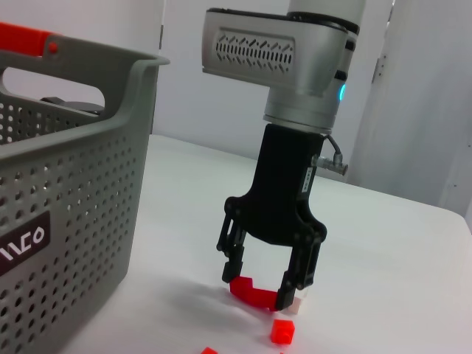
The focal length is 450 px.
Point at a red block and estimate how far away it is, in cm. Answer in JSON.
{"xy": [251, 293], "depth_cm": 39.7}
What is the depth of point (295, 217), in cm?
33.4
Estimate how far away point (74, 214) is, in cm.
27.1
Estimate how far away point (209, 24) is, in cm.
31.3
